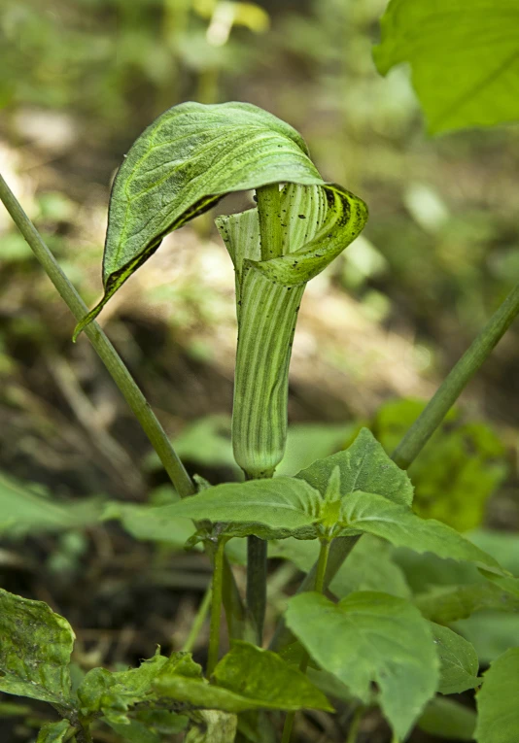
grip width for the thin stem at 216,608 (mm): 3
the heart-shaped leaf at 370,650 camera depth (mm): 247
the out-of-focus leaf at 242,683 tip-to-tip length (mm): 41
